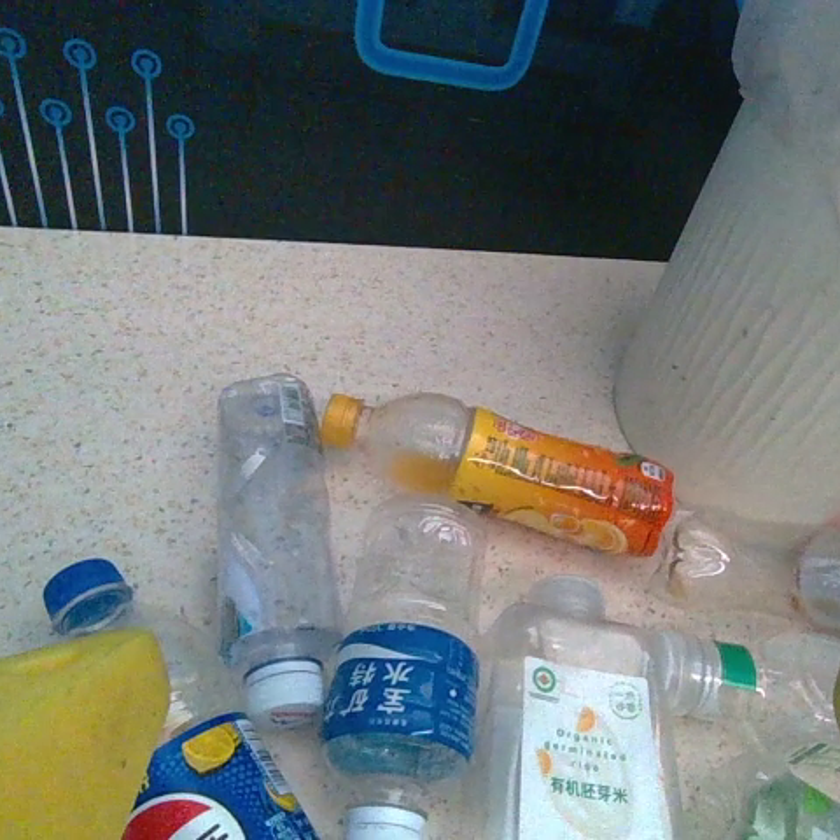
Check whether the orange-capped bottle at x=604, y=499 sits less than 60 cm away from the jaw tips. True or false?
true

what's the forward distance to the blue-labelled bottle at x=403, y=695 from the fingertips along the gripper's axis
Looks like 12.1 cm.

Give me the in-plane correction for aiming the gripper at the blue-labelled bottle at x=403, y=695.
Move 3.8 cm to the left and 14.6 cm down to align with the blue-labelled bottle at x=403, y=695.

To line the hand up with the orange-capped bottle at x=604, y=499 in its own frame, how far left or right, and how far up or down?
Aligning the claw with the orange-capped bottle at x=604, y=499 in gripper coordinates takes 5.8 cm to the right and 14.0 cm down.

